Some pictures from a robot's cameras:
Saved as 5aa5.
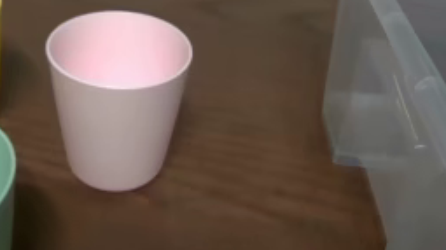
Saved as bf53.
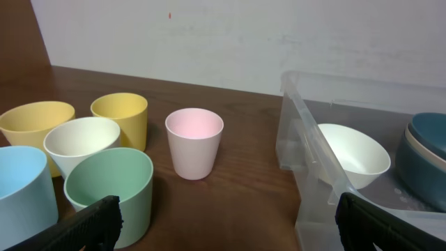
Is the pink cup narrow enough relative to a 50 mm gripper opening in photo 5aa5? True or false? False
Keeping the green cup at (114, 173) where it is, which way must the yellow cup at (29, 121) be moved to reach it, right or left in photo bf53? Right
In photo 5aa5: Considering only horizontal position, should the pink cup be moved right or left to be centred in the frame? Right
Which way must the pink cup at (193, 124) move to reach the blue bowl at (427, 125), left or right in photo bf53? Right
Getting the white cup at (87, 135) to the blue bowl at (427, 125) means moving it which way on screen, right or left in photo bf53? Right
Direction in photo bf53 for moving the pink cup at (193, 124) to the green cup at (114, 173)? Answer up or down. Down
